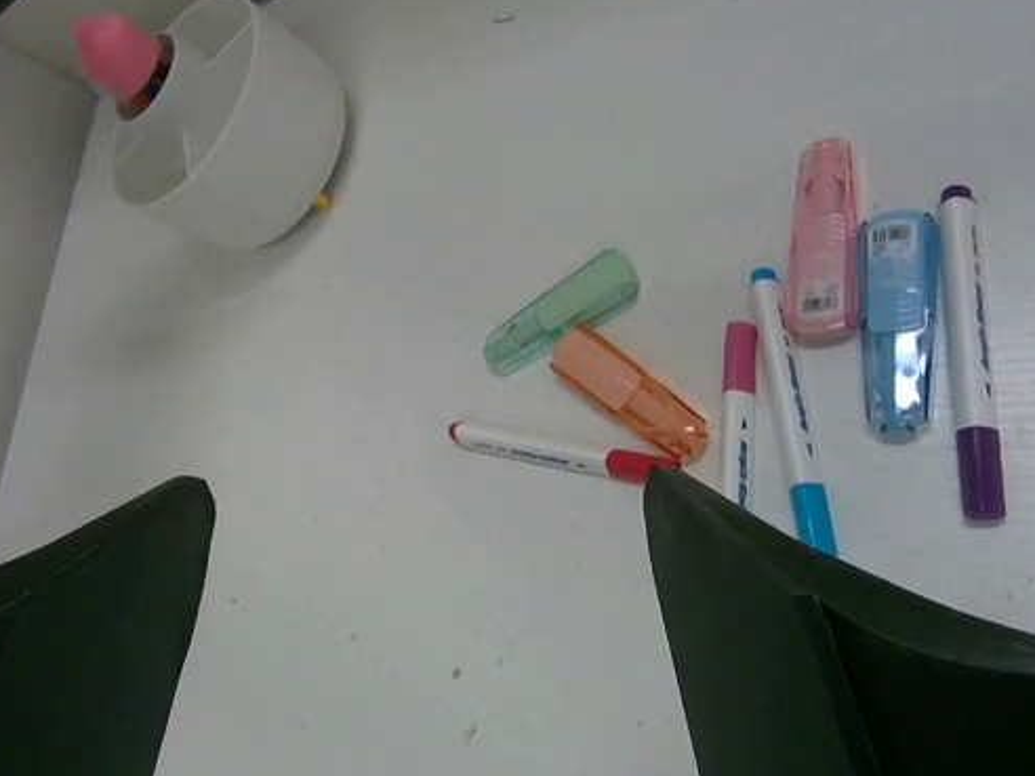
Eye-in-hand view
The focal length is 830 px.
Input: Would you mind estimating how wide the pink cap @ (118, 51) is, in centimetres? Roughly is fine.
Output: 5 centimetres
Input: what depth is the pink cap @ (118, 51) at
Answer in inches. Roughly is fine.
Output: 18 inches
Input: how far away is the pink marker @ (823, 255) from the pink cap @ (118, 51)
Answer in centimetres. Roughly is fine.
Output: 38 centimetres
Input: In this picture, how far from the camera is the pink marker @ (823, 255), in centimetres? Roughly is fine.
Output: 32 centimetres
